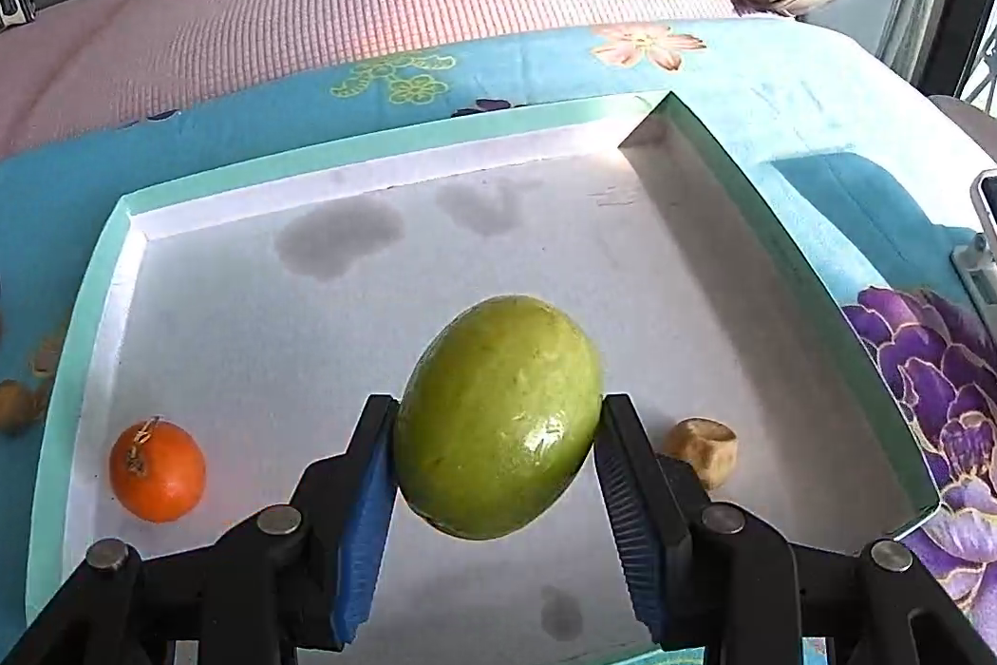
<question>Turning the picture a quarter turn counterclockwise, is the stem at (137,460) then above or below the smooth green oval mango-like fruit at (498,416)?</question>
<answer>below</answer>
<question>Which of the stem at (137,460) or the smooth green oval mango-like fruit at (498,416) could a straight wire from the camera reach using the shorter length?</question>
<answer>the smooth green oval mango-like fruit</answer>
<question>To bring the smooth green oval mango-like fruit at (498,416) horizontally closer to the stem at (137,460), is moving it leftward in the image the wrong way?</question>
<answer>no</answer>
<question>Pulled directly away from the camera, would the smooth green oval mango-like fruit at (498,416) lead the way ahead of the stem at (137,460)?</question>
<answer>no</answer>
